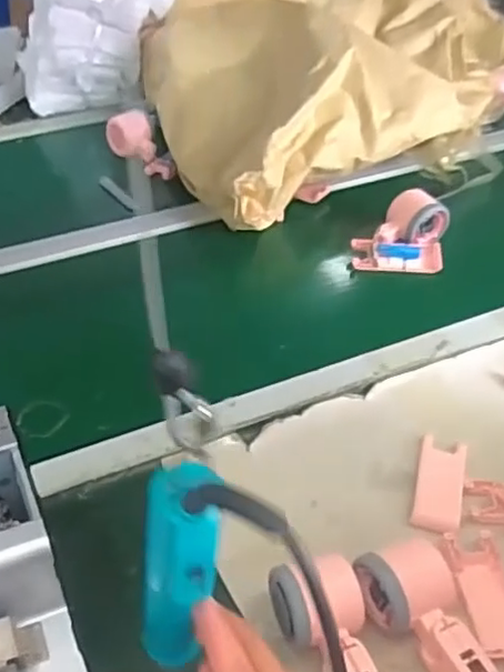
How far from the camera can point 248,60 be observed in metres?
0.966

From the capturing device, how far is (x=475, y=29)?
4.756 feet

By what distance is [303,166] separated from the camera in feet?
2.936

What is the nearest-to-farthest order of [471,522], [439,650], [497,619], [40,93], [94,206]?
1. [439,650]
2. [497,619]
3. [471,522]
4. [40,93]
5. [94,206]

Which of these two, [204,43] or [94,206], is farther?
[94,206]

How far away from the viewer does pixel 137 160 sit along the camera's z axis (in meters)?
1.053

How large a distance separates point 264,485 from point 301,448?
5.2cm

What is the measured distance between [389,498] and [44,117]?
0.846m

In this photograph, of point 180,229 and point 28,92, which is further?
point 28,92

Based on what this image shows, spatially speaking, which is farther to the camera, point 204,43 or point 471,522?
point 204,43

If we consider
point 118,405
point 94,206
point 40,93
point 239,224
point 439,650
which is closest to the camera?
point 439,650

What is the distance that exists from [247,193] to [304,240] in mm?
139

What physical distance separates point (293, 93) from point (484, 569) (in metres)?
0.621

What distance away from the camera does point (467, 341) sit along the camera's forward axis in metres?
0.753

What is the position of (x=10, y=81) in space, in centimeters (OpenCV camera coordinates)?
(-40.6, -42.5, 115.9)

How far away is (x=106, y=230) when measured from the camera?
0.903 metres

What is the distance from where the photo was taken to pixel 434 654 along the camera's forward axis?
18.39 inches

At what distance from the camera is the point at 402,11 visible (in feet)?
3.646

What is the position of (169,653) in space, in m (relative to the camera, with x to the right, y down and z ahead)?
(-0.045, 0.176, 0.363)

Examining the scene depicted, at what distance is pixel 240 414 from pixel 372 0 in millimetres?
741

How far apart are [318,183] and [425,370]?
1.080ft

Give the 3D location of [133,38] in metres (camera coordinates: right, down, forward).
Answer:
(-0.183, -0.451, 1.078)

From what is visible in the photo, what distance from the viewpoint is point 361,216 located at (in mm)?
1000
